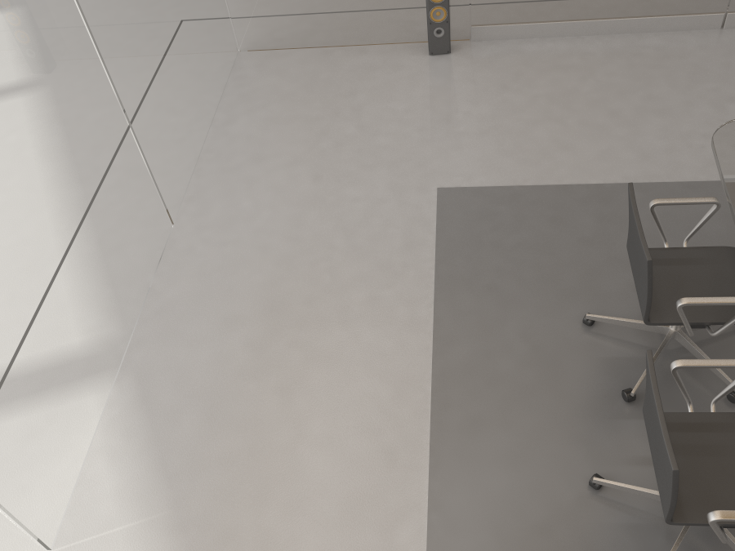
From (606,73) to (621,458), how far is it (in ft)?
9.15

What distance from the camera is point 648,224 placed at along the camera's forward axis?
3782 mm

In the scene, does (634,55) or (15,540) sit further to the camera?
(634,55)

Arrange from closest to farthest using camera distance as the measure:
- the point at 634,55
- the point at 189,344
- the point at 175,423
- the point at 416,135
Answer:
1. the point at 175,423
2. the point at 189,344
3. the point at 416,135
4. the point at 634,55

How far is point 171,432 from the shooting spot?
10.7 feet

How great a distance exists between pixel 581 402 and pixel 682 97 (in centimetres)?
237

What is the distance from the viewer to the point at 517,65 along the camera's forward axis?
489cm

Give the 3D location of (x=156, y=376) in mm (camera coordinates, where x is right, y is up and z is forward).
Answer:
(-1008, -484, 3483)

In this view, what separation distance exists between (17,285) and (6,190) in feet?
1.17

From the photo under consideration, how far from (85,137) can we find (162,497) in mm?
1604

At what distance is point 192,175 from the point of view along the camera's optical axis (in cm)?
448

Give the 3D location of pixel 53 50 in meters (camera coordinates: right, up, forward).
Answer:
(-1.29, 0.93, 2.99)

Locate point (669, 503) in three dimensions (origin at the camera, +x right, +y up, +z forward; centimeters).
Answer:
(93, -70, 223)

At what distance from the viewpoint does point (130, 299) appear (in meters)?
3.65

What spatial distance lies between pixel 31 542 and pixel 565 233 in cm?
283

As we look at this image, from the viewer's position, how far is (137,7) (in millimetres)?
3750

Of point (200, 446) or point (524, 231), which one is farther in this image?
point (524, 231)

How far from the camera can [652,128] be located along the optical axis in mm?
4297

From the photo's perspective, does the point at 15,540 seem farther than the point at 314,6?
No

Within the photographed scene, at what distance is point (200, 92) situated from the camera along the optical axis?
15.2ft

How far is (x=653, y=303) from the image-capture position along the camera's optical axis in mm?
2913

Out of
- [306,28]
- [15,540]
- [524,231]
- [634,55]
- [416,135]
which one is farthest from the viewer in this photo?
[306,28]

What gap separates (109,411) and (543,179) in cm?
260
